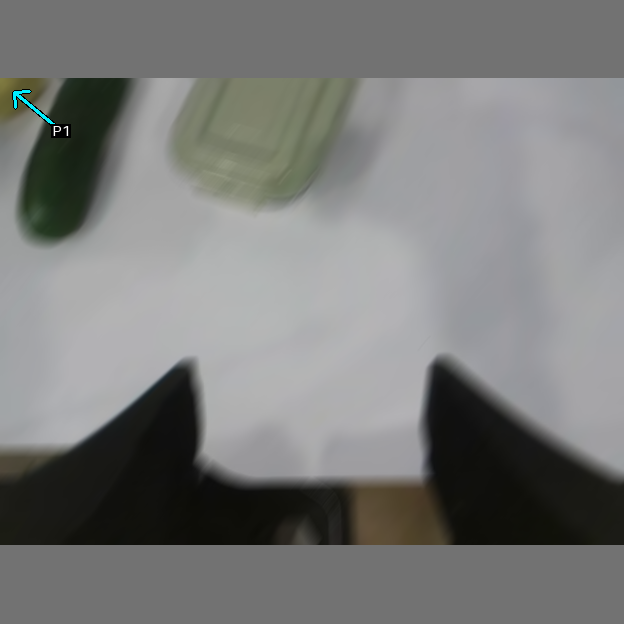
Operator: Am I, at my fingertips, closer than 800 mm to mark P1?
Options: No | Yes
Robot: Yes
